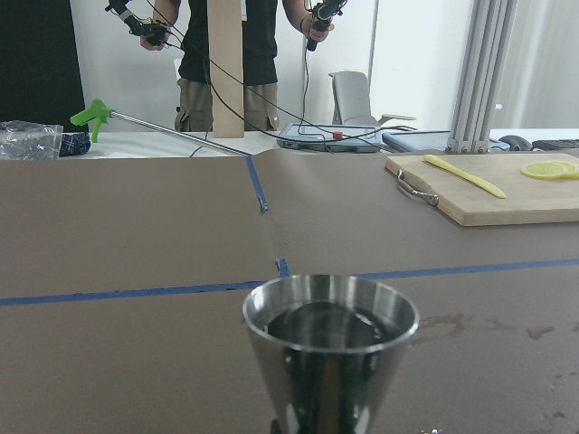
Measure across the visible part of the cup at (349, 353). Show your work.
Real span ≈ 5.4 cm
Edges: (256, 353), (402, 353)
Span in pixels = 402 - 256 = 146 px
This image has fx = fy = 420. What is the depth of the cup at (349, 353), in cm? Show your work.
Distance = focal length * real span / span in pixels = 420 * 5.4 / 146 = 15.5 cm
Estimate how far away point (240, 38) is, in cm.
119.3
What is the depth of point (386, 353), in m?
0.15
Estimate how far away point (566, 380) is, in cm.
26.0
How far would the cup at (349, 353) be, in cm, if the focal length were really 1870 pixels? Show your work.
Distance = focal length * real span / span in pixels = 1870 * 5.4 / 146 = 69.2 cm
